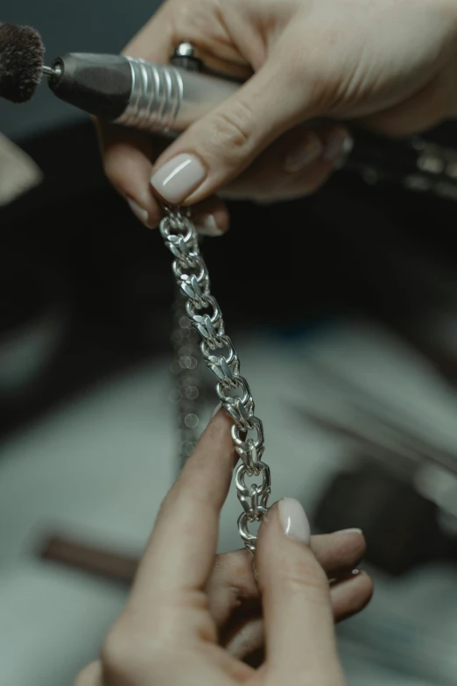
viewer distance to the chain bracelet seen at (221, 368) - 31 cm
